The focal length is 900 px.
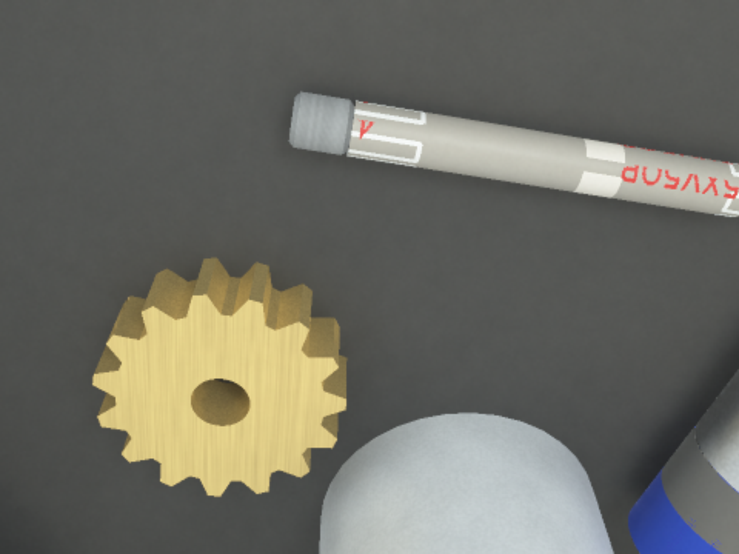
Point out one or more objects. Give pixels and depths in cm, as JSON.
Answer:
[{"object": "pen", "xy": [541, 159], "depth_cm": 16.6}, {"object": "gear", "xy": [233, 347], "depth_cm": 18.0}]

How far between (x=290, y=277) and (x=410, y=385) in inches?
1.51

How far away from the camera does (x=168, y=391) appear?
0.185 metres

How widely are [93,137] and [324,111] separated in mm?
46

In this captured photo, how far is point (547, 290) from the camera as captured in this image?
192mm

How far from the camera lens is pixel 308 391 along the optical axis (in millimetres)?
186

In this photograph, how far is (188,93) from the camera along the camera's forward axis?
17.0cm

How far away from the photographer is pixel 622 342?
0.199m

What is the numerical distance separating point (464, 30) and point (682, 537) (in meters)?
0.117

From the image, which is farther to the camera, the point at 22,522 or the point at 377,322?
the point at 22,522

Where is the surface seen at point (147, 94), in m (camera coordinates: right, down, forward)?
(-0.042, -0.034, 0.170)

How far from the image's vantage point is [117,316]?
0.636 ft

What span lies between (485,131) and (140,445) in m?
0.098

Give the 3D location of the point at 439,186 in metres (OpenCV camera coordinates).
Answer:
(0.014, -0.018, 0.180)

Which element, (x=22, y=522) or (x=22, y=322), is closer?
(x=22, y=322)

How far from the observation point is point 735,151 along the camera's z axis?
177 millimetres

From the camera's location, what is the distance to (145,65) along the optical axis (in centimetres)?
16.7
